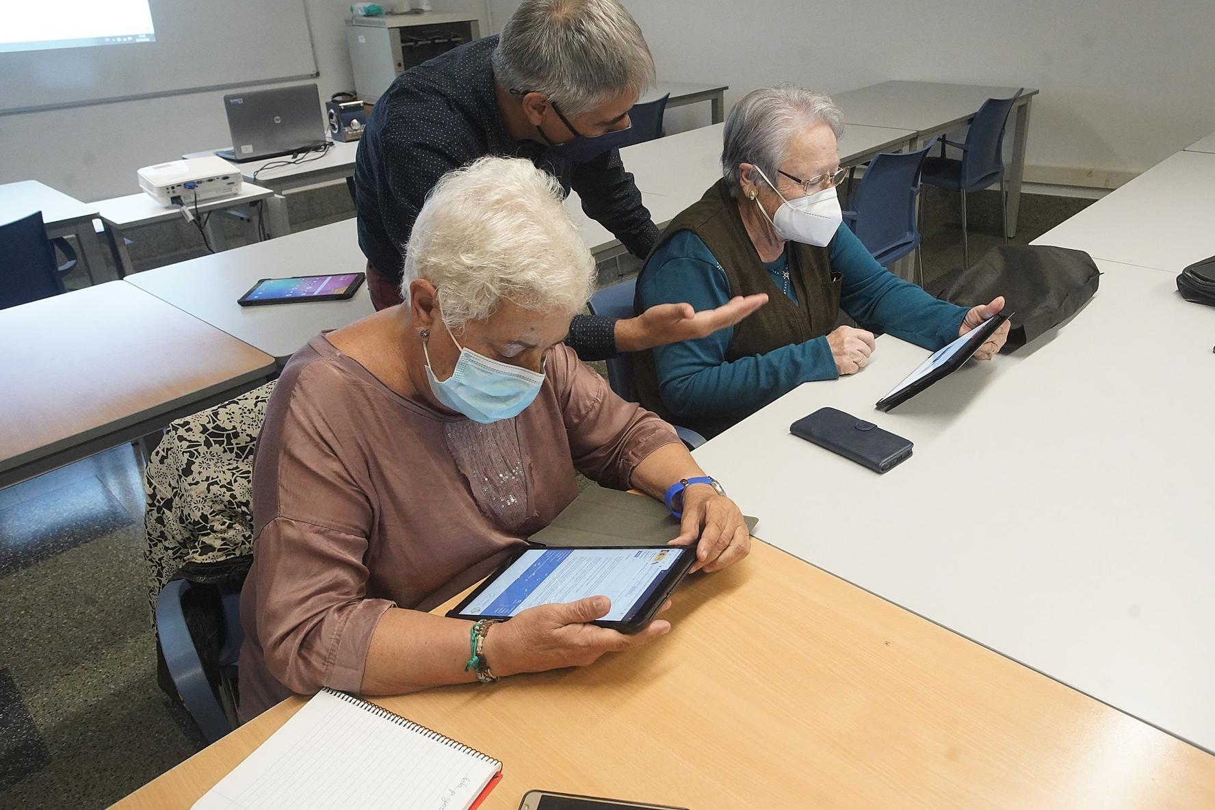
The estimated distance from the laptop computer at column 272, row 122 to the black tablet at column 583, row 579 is 8.6 feet.
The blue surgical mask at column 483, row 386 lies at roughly 3.5 feet from the camera.
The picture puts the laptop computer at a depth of 10.6 feet.
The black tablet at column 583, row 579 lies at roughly 3.5 feet from the camera.
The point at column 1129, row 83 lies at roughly 11.4 feet from the camera.
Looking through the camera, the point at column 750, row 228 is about 5.4 feet away.
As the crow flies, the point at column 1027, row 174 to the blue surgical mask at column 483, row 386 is 10.6 feet.
